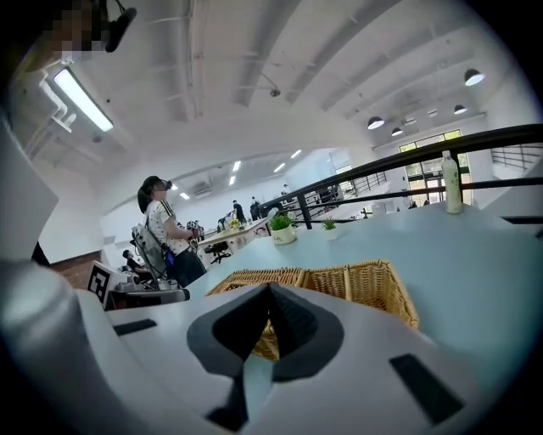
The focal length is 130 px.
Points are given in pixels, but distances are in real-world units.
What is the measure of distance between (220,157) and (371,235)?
2.838 metres

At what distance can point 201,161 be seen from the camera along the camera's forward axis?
2.288 m

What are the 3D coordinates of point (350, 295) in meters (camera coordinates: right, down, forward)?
(0.098, 0.093, 0.130)

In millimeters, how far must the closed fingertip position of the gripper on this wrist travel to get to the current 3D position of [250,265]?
460

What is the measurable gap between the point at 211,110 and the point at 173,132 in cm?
98.6

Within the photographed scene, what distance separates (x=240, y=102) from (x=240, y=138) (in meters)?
1.005

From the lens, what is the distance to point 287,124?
3034 mm

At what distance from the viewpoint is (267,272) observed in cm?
25.3

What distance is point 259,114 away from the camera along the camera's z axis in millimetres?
2734

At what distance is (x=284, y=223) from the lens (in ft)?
2.063

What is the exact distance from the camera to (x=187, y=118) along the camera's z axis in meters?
2.038

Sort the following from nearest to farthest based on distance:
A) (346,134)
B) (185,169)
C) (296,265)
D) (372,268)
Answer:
(372,268) < (296,265) < (185,169) < (346,134)

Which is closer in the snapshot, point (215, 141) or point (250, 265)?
point (250, 265)

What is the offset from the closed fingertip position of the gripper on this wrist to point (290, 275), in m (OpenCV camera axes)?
(0.042, 0.050, 0.115)

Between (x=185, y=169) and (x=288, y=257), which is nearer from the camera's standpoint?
(x=288, y=257)

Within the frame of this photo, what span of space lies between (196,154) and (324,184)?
252.9cm

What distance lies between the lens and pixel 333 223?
0.482 metres

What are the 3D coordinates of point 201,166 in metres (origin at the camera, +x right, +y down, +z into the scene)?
(-1.404, -1.074, 2.289)

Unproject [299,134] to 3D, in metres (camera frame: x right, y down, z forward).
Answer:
(0.808, -2.395, 3.196)

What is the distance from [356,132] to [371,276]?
21.305ft

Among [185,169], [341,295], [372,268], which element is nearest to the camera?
[372,268]

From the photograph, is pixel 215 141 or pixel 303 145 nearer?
pixel 215 141

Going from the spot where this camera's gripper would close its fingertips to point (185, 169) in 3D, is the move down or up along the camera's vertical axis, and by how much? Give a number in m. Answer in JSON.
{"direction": "up", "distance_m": 1.042}

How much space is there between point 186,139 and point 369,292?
329.5cm

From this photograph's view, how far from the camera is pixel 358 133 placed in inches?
167.61

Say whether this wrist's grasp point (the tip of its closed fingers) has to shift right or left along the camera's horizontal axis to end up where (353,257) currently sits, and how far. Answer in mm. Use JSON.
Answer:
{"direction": "right", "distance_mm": 240}

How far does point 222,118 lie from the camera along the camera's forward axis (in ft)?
7.902
